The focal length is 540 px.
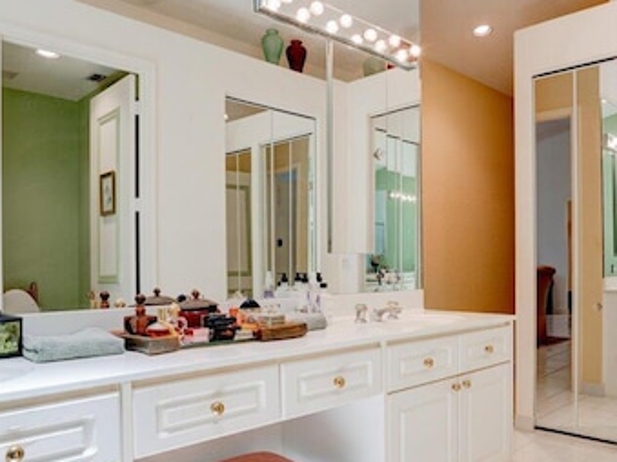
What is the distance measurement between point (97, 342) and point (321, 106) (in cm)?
142

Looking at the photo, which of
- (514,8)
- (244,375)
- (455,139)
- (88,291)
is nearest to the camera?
(244,375)

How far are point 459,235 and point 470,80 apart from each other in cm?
153

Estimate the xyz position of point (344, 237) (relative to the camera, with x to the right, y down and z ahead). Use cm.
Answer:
(18, 3, 253)

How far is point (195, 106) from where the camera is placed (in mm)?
2077

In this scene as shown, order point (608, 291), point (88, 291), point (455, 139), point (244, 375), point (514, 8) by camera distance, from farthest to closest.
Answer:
1. point (455, 139)
2. point (514, 8)
3. point (608, 291)
4. point (88, 291)
5. point (244, 375)

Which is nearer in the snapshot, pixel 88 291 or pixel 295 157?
pixel 88 291

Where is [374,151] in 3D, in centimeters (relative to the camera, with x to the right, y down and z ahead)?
(34, -39, 268)

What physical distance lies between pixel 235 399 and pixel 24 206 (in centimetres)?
84

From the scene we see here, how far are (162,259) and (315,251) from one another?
71 cm

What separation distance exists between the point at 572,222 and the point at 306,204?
192 cm

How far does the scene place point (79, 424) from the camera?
1.24 metres

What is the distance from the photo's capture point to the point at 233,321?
179 cm

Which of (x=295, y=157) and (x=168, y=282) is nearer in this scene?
(x=168, y=282)

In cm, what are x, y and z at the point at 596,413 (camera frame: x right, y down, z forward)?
(184, 118, 313)

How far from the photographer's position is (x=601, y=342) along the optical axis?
3.10 metres

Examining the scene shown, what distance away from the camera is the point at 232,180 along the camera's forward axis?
213 centimetres

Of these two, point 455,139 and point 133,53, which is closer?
point 133,53

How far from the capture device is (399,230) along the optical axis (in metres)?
2.78

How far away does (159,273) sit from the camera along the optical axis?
1.94m

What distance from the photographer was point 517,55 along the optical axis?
355cm

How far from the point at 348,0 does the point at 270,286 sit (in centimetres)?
138

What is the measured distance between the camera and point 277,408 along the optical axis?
5.13ft
